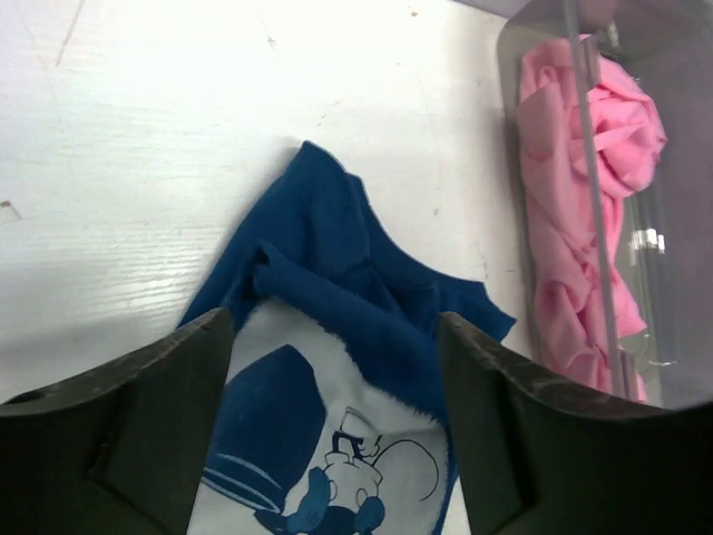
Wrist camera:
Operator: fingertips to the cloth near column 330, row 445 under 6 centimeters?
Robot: Nope.
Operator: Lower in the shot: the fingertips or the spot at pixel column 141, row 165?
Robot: The fingertips.
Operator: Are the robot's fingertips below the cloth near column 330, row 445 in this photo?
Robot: Nope.
